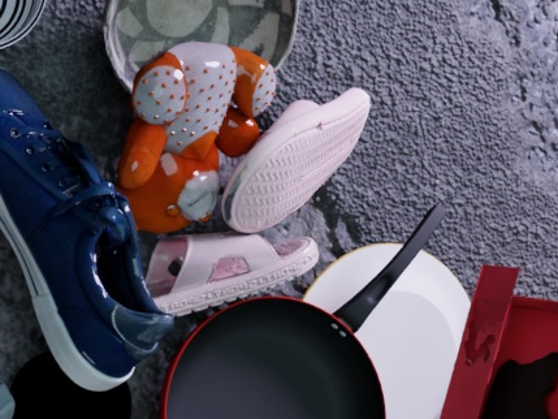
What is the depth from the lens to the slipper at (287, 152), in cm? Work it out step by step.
Opposite edges: (361, 89), (229, 226)
Actual size across the line of sight ≈ 17.0 cm
Size in pixels = sqrt((361 - 229)^2 + (226 - 89)^2) = 190 px
Focal length ≈ 1190 px
Depth = focal length * actual size / size in pixels = 1190 * 17.0 / 190 = 106.5 cm
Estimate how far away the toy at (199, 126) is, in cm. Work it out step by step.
Opposite edges: (181, 42), (181, 229)
Actual size across the line of sight ≈ 15.7 cm
Size in pixels = 229 - 42 = 187 px
Depth = focal length * actual size / size in pixels = 1190 * 15.7 / 187 = 99.9 cm
